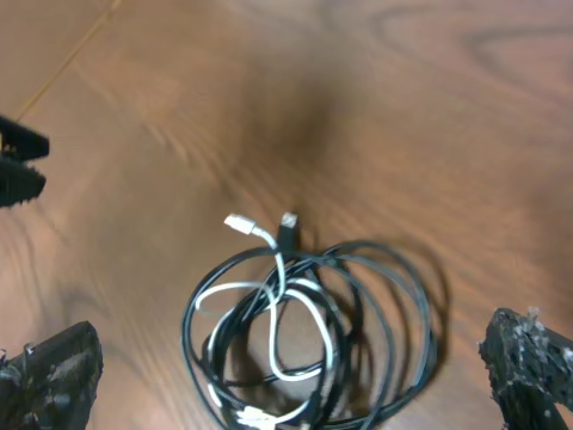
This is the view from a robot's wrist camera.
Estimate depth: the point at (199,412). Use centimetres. 32.0 centimetres from the camera.
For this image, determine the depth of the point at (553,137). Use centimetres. The camera is 28.5 centimetres from the point at (553,137).
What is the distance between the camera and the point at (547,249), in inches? Close to 10.1 inches.
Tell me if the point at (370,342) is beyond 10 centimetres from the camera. yep
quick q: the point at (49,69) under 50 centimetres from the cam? nope
